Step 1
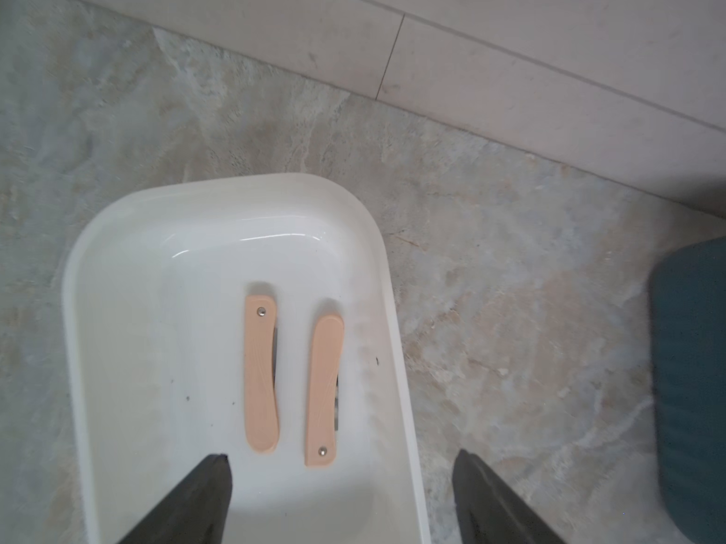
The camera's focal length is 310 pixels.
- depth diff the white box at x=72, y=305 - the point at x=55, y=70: -0.07 metres
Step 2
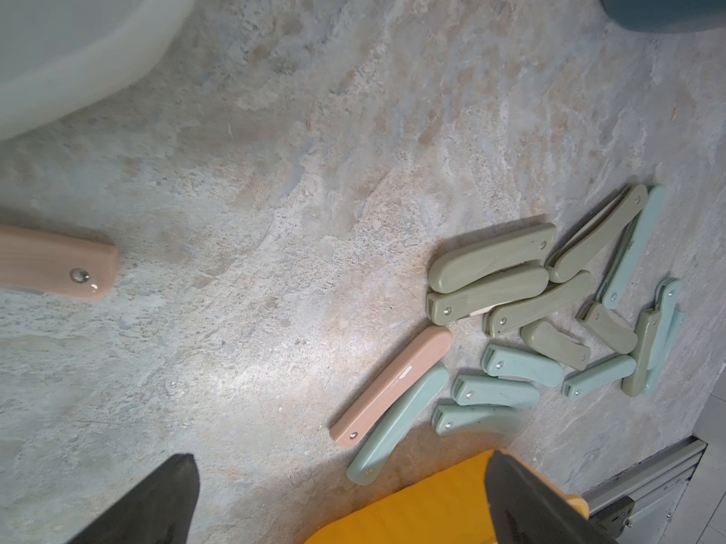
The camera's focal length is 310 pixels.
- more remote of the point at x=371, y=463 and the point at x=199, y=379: The point at x=371, y=463
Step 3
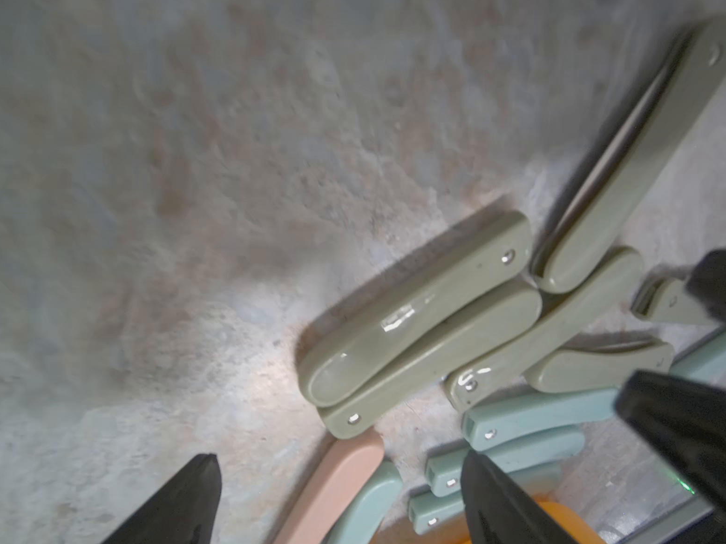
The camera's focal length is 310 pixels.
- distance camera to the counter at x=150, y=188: 0.08 metres
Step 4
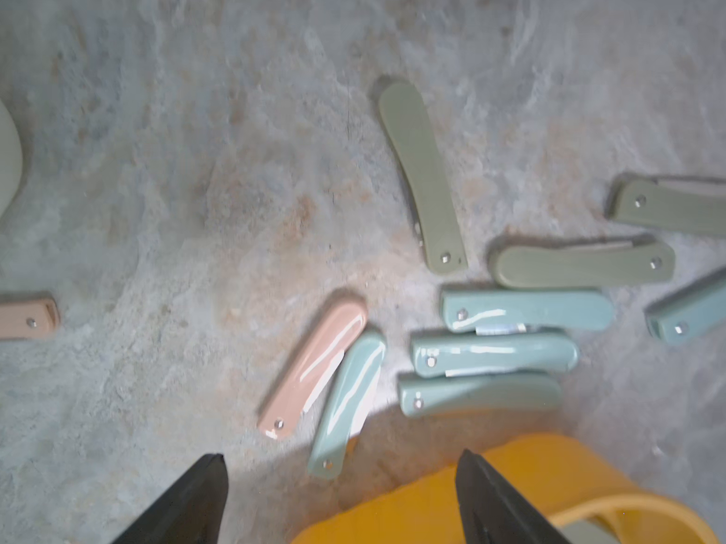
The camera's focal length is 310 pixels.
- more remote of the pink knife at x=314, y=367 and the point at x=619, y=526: The point at x=619, y=526
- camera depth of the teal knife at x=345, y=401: 0.18 metres
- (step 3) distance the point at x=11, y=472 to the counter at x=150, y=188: 0.10 metres
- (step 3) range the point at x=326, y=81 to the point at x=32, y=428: 0.13 metres
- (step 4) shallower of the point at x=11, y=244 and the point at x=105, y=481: The point at x=11, y=244
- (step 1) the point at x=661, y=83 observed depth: 0.19 metres
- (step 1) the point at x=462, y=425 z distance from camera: 0.22 metres
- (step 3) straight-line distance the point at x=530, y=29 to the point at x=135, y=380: 0.15 metres
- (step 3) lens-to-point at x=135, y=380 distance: 0.09 metres
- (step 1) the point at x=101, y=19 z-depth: 0.22 metres
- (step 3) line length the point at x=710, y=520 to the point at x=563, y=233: 0.40 metres
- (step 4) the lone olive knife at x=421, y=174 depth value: 0.17 metres
